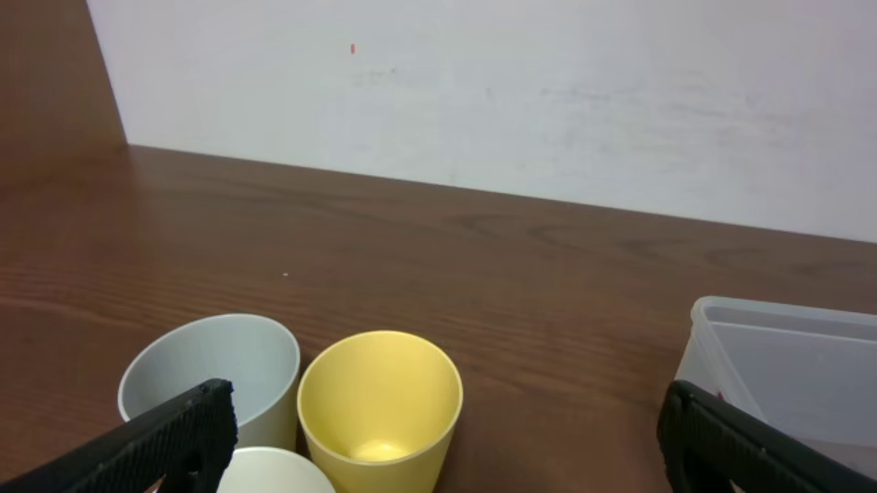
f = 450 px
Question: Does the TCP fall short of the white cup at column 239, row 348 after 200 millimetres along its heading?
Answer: no

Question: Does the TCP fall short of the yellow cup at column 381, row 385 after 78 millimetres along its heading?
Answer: yes

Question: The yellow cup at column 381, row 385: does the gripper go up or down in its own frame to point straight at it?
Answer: down

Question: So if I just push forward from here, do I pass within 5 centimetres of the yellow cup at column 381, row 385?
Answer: no

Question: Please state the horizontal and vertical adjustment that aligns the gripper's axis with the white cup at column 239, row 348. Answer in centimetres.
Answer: 11.3 centimetres left, 8.6 centimetres down

